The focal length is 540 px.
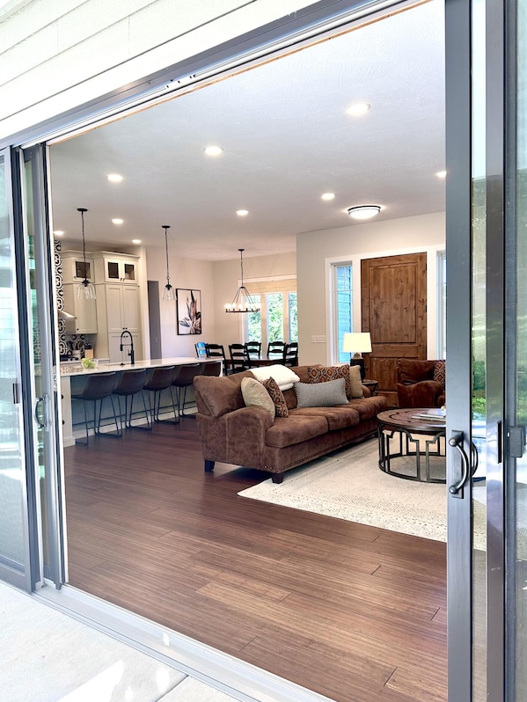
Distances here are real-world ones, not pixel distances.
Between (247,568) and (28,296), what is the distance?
1.88m

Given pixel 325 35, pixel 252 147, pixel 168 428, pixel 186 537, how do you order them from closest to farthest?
pixel 325 35
pixel 186 537
pixel 252 147
pixel 168 428

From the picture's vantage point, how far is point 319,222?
829cm

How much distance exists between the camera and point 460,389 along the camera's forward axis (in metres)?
1.50

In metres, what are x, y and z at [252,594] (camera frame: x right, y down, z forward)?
(-0.06, 1.23, 2.70)

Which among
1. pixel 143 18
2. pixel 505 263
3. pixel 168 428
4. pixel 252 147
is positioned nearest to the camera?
pixel 505 263

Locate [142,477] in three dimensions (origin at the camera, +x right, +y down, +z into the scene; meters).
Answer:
(-1.10, 1.15, 4.88)

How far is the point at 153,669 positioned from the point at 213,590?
634mm

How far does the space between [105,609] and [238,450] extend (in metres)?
2.35

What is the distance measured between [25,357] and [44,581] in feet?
3.90

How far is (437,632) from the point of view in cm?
235

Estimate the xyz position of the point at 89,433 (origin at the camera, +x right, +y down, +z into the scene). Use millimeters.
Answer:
(-2274, 1074, 6972)

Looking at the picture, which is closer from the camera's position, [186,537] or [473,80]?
[473,80]

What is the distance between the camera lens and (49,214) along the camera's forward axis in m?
2.71

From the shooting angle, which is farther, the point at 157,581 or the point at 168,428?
the point at 168,428

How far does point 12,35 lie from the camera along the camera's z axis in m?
2.64

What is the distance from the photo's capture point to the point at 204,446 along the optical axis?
5.03 metres

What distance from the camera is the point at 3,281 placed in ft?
9.30

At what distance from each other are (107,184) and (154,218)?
1926 millimetres

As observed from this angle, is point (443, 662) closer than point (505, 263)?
No

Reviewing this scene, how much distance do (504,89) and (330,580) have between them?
94.1 inches

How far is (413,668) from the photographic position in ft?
6.88

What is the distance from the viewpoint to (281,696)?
1.93 metres
